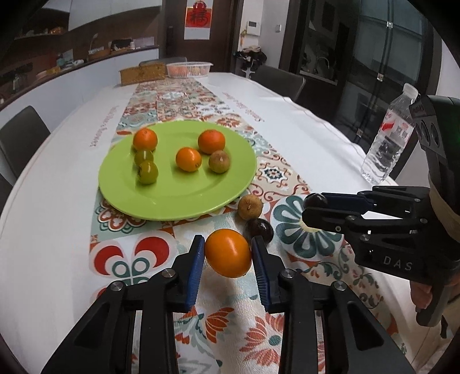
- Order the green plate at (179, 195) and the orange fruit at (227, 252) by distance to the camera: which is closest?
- I'd say the orange fruit.
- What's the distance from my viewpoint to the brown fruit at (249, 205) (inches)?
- It's roughly 6.8in from the lens.
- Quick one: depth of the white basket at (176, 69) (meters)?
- Roughly 0.742m.
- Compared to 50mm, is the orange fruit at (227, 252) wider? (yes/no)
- No
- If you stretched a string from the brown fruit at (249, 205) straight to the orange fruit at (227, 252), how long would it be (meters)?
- roughly 0.076m
